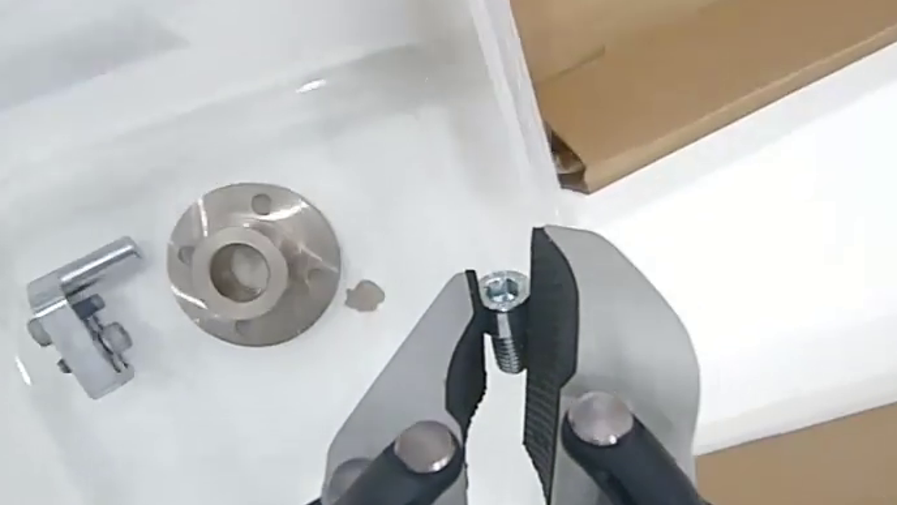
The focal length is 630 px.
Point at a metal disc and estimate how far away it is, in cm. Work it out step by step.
Location: (253, 253)
Edges: (167, 257), (340, 271)
Size in the image = sqrt((340 - 167)^2 + (271 - 257)^2) = 174 px
Actual size: about 5.8 cm
Depth = focal length * actual size / size in the image = 630 * 5.8 / 174 = 21.0 cm
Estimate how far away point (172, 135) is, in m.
0.208
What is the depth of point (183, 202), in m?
0.212
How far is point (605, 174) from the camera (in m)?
0.158
